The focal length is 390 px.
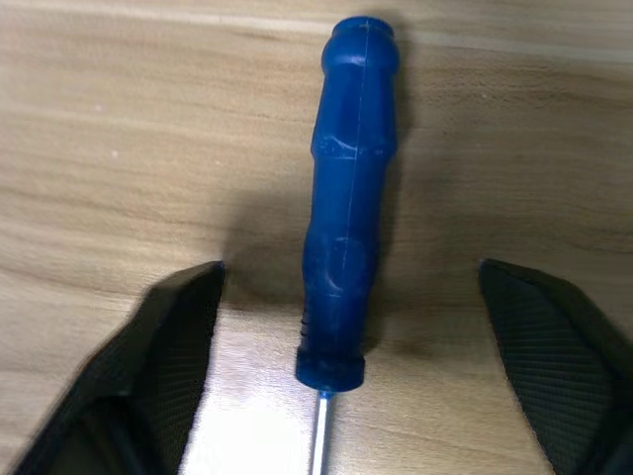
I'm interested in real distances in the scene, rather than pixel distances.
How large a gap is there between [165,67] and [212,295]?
2.57 inches

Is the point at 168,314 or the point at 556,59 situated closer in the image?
the point at 168,314

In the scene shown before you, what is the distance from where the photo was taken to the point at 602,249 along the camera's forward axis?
0.101 meters

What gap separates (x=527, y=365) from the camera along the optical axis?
0.078 meters

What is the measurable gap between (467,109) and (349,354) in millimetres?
70

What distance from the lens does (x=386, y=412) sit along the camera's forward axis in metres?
0.104

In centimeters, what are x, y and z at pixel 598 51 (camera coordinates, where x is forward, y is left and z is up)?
(10.2, -7.5, 5.0)

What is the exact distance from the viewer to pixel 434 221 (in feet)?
0.341

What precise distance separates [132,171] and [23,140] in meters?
0.033

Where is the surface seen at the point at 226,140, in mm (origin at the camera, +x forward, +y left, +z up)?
(106, 24, 27)

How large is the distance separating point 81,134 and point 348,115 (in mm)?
75

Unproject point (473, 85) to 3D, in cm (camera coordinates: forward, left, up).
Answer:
(10.2, -4.2, 4.1)

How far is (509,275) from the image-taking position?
84mm

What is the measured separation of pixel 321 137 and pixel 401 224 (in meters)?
0.031

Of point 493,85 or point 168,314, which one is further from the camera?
point 493,85

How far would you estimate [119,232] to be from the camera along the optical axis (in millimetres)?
107

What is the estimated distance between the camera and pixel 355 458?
4.09 inches

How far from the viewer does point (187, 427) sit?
0.075 meters

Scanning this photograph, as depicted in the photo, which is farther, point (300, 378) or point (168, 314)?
point (300, 378)

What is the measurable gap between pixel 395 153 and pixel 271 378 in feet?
0.220

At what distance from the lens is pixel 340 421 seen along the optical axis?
104mm
